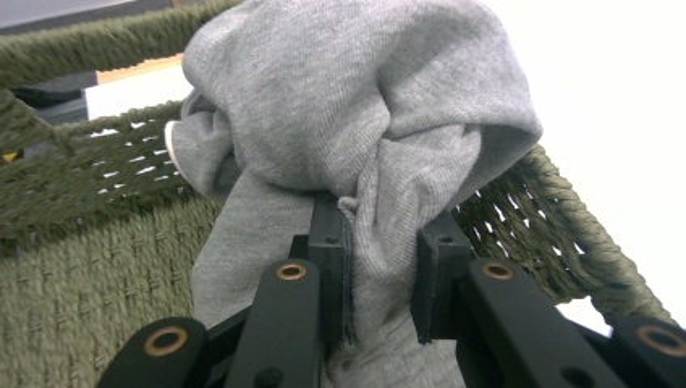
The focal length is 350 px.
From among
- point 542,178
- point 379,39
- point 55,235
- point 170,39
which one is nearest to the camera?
point 379,39

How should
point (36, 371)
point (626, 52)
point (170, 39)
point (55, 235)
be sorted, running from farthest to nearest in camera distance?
point (626, 52), point (55, 235), point (36, 371), point (170, 39)

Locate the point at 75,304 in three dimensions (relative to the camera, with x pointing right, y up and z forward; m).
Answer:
(-0.145, -0.060, 0.188)

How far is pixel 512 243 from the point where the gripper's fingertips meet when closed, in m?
0.055

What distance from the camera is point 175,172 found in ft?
0.683

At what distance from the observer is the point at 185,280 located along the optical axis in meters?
0.196

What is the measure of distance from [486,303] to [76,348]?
8.22 inches

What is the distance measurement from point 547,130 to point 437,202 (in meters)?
0.237

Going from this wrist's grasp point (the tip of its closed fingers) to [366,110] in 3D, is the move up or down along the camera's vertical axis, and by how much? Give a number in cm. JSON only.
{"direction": "up", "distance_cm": 2.7}

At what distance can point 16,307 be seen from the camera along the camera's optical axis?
187 mm

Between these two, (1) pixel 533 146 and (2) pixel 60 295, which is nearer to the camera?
(1) pixel 533 146

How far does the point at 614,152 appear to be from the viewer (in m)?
0.258

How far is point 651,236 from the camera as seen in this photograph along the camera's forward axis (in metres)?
0.228

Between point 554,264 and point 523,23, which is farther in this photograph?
point 523,23

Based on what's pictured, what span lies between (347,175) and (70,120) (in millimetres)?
1339

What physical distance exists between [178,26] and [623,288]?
17.3 cm

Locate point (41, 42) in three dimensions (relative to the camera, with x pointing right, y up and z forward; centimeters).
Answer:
(-10.8, 5.4, 12.5)

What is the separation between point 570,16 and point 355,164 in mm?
361

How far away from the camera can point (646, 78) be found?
29.4 cm

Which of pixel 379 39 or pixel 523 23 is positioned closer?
pixel 379 39

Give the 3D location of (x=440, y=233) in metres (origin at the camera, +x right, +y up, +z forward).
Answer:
(0.022, -0.009, 0.078)

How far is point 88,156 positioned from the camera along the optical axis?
0.175 meters

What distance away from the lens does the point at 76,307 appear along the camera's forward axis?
187 mm

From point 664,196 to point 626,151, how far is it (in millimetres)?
39

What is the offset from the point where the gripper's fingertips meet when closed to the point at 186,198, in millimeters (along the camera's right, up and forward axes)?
(-107, 5, 106)

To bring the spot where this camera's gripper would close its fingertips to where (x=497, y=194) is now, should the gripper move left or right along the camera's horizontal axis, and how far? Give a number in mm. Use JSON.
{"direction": "right", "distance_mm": 45}

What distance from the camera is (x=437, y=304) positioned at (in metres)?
0.076
